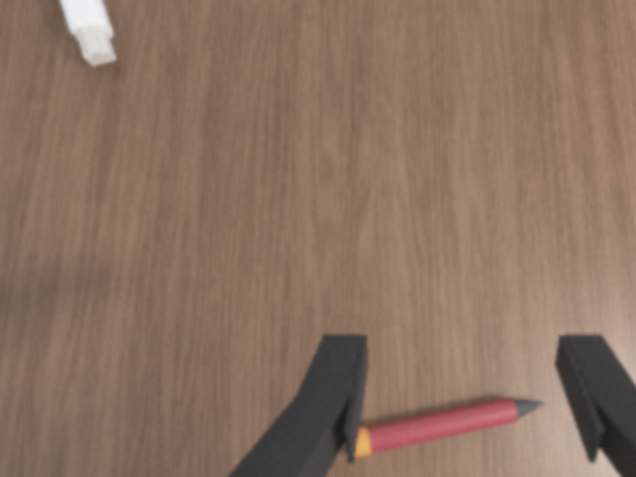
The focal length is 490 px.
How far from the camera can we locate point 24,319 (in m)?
0.250

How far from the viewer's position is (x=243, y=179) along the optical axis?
0.847 feet

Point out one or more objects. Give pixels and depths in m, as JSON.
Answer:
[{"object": "marker", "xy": [441, 424], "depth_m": 0.205}, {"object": "plug", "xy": [87, 16], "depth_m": 0.274}]

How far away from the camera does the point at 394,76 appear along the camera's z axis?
0.266 m

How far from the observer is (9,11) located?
29.5 cm

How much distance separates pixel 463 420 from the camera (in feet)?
0.671

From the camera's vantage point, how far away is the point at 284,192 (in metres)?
0.254

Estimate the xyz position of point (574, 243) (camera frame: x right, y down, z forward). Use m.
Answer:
(0.134, 0.003, 0.231)

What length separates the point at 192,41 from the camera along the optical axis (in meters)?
0.282

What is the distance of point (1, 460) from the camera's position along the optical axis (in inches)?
9.22

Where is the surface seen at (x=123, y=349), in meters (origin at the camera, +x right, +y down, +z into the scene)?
(-0.080, 0.050, 0.242)
